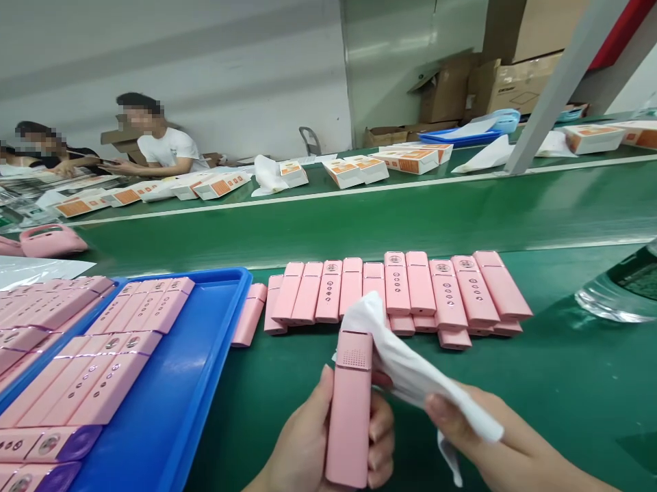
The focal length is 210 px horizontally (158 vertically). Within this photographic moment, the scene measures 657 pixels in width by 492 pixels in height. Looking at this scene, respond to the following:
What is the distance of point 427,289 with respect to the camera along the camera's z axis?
28.1cm

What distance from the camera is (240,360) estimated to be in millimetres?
275

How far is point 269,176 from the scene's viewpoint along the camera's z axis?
820mm

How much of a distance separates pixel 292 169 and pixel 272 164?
0.14 metres

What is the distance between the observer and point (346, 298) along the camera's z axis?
0.29m

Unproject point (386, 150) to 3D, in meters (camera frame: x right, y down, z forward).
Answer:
(0.232, -0.513, 0.883)

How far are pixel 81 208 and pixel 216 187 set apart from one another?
2.293 feet

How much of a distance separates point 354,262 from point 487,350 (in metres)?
0.21

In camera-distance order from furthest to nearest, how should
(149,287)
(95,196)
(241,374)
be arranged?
(95,196)
(149,287)
(241,374)

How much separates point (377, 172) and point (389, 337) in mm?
715

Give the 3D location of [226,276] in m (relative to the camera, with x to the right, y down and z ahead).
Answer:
(-0.183, 0.073, 0.375)

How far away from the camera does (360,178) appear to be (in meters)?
0.74

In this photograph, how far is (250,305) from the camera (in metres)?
0.32

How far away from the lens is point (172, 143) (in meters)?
1.43

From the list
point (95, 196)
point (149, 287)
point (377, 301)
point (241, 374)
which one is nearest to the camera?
point (377, 301)

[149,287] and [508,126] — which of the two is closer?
[149,287]

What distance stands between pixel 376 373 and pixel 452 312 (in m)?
0.13

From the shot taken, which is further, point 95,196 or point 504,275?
point 95,196

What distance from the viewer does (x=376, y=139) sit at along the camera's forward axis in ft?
8.16

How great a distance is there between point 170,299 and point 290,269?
8.10 inches

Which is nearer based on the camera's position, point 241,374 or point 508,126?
point 241,374

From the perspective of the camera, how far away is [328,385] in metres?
0.17

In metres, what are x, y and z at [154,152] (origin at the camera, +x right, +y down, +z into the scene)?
(-1.251, -0.893, 1.479)
